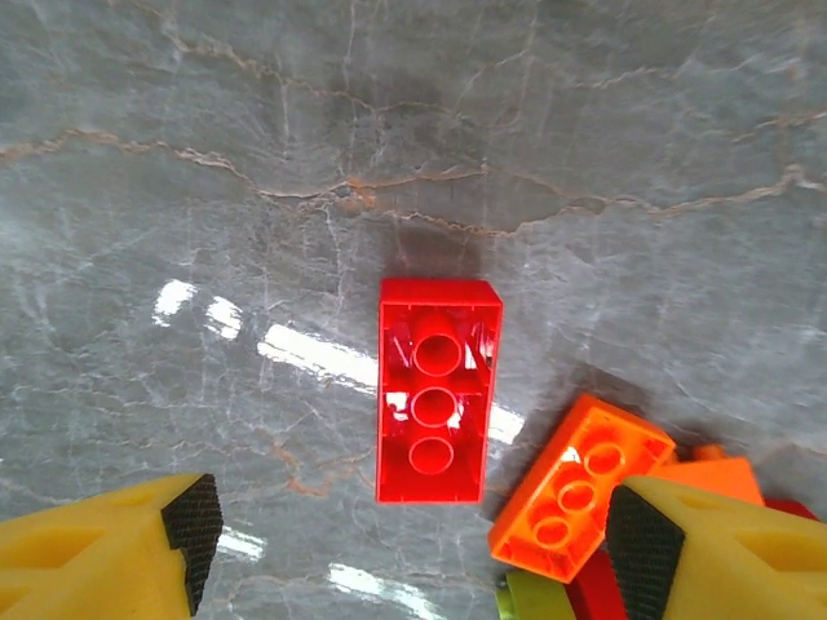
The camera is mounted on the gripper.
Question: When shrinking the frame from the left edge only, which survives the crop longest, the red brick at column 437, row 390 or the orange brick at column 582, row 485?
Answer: the orange brick

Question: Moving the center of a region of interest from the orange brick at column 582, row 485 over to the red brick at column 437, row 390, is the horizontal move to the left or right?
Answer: left

